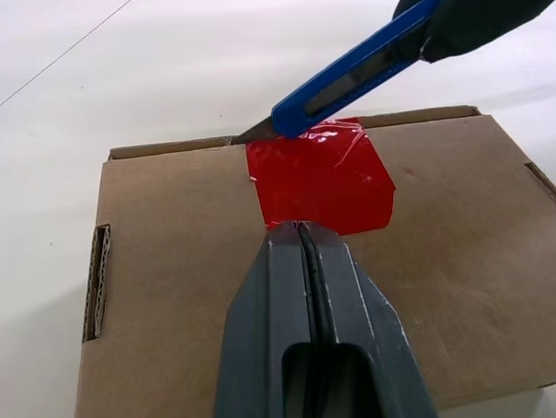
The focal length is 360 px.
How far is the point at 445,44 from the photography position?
0.351 ft

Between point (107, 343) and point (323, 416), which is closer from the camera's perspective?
point (323, 416)

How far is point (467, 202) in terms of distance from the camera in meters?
0.121

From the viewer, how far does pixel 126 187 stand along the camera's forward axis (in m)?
0.120

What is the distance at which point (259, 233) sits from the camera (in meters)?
0.110

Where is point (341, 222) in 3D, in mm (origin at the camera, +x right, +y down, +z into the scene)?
(20, 4, 113)

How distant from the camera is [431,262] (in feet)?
0.354

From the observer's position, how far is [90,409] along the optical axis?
78mm

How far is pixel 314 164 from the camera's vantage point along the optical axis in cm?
12.3

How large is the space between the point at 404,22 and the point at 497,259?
0.075 m

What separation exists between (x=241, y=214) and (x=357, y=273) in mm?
53

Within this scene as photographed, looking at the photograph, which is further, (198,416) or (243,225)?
(243,225)

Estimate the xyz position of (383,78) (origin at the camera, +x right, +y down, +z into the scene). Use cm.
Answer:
(3.4, -4.3, 11.9)

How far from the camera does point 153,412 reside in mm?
79

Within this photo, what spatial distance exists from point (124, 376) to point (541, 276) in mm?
116

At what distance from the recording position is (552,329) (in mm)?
95

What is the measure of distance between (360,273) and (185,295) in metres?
0.050

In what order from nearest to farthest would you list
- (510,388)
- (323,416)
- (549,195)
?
(323,416), (510,388), (549,195)

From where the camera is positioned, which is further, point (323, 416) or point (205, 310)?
point (205, 310)

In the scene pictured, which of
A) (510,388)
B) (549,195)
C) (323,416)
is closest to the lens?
(323,416)

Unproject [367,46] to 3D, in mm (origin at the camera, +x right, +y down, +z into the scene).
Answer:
(27, -49, 109)
